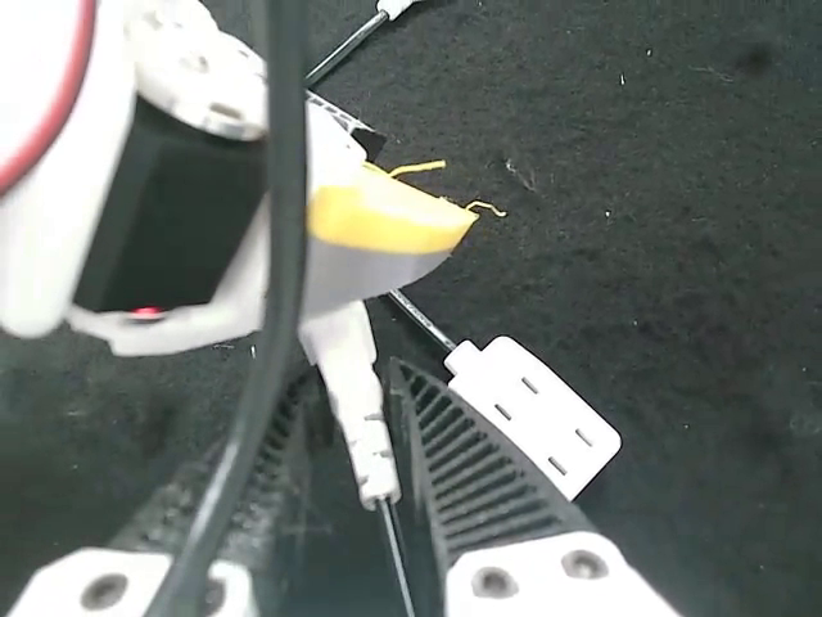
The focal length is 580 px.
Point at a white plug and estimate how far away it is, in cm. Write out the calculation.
Position in the image: (504, 379)
Edge pixels: (463, 342), (598, 471)
Size in pixels = √((598 - 463)² + (471 - 342)²) = 187 px
Real size ≈ 5.5 cm
Distance = focal length × real size / size in pixels = 580 × 5.5 / 187 = 17.1 cm
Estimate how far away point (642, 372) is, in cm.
19.8
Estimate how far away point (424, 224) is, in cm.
11.5
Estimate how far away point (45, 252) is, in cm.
8.4
